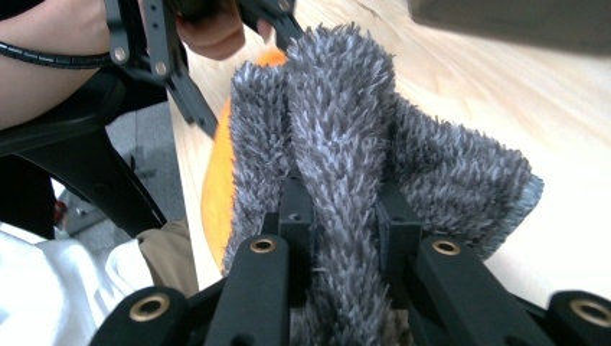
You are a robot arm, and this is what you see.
1. Let me check the distance from the point at (378, 273) to the grey cloth located at (339, 130).
It's about 36 mm.
2. Let me check the distance from the point at (489, 208) to the point at (177, 211).
It's about 1205 mm.
3. Let me check the distance from the point at (28, 130) to the point at (477, 199).
It's about 425 mm.
4. Let me check the distance from the point at (211, 55) to the point at (555, 286).
It's about 264 mm.
5. I'd like the distance from the camera to the point at (28, 130).
Looks like 332 mm.
6. Distance from camera: which is greater, the point at (177, 211) or the grey cloth located at (339, 130)?
That's the point at (177, 211).
7. depth from camera for the point at (211, 55)
The camera is 240 mm from the point at (211, 55).
